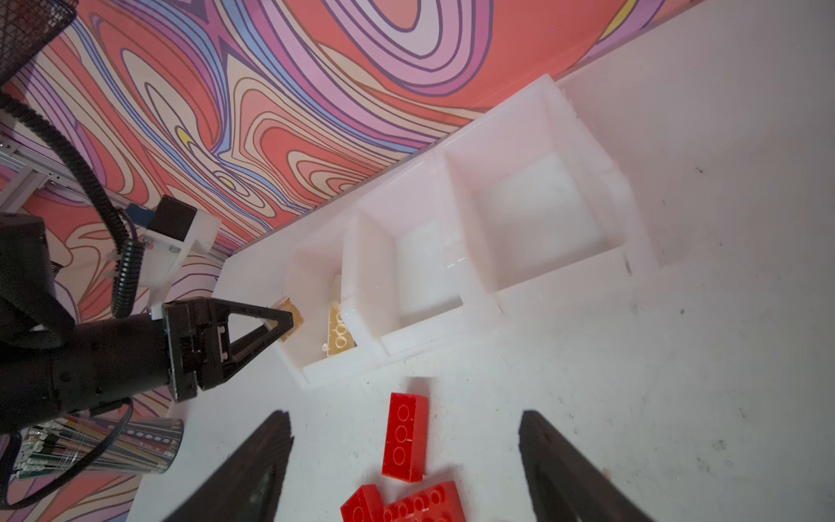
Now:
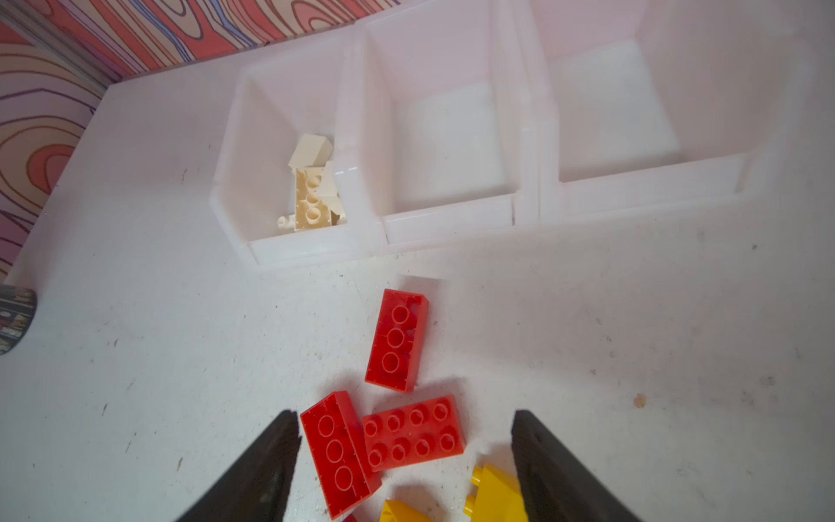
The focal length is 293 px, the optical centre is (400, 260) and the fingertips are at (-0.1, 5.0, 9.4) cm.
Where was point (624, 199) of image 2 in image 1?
[546, 296]
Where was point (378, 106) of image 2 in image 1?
[374, 253]
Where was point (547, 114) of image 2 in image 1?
[462, 253]
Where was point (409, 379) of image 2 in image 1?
[413, 469]
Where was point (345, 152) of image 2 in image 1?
[348, 299]
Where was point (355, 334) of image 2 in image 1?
[379, 432]
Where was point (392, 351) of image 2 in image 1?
[399, 445]
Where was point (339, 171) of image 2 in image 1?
[343, 314]
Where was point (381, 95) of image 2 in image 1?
[376, 242]
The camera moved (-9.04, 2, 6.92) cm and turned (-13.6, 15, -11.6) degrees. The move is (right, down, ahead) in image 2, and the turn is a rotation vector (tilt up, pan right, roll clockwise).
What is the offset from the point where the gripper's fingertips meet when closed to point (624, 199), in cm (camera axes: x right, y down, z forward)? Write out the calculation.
Same point in image 1: (546, 296)
Lens distortion: small
Corrected for the turn = (546, 296) rotated by (13.6, -15, 11.6) degrees = (456, 245)
Parallax in x = 456 - 624 = -168 px
Pixels from centre = 456 - 400 = 56 px
Depth = (focal length · move right - pixels from centre · move ahead) / parallax = (293 · (-9.04) - 56 · 6.92) / (-168) = (-2648.72 - 387.52) / (-168) = -3036.24 / (-168) = 18.1 cm
Right of the camera ≈ 13.9 cm
Down from the camera ≈ -3.5 cm
Offset = (right, down, depth) - fingertips = (13.9, -3.5, 18.1) - (-0.1, 5.0, 9.4) = (14.0, -8.5, 8.7) cm
Between the fingers? no
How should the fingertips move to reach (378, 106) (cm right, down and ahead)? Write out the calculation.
Same point in image 1: (374, 253)
Lens distortion: small
Corrected for the turn = (374, 253) rotated by (13.6, -15, 11.6) degrees = (300, 165)
Parallax in x = 300 - 378 = -78 px
Pixels from centre = 300 - 400 = -100 px
Depth = (focal length · move right - pixels from centre · move ahead) / parallax = (293 · (-9.04) - (-100) · 6.92) / (-78) = (-2648.72 - (-692)) / (-78) = -1956.72 / (-78) = 25.1 cm
Right of the camera ≈ -1.9 cm
Down from the camera ≈ -12.4 cm
Offset = (right, down, depth) - fingertips = (-1.9, -12.4, 25.1) - (-0.1, 5.0, 9.4) = (-1.8, -17.4, 15.7) cm
Between the fingers? no
